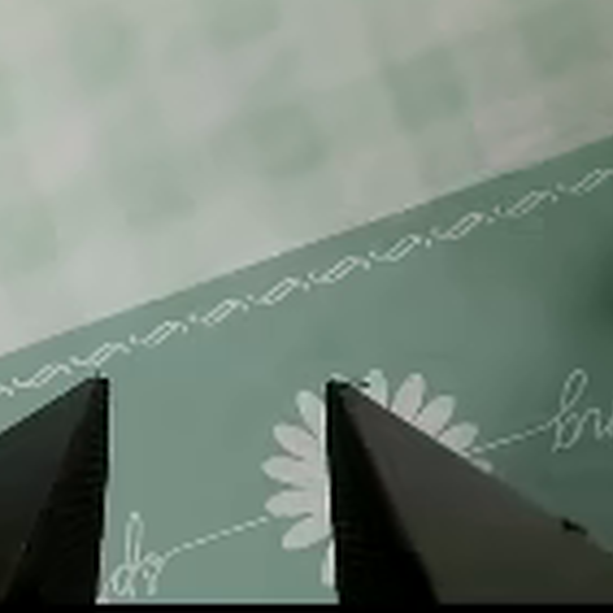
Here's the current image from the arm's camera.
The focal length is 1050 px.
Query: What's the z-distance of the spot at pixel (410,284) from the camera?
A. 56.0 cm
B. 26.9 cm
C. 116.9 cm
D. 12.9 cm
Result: A. 56.0 cm
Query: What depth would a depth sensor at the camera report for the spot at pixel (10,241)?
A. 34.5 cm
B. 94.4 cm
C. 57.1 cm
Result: C. 57.1 cm
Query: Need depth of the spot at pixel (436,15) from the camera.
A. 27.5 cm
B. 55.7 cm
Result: B. 55.7 cm
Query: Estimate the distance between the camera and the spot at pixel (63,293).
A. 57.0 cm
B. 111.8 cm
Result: A. 57.0 cm
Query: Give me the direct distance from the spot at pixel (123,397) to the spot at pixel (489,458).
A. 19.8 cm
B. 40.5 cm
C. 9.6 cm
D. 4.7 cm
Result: A. 19.8 cm
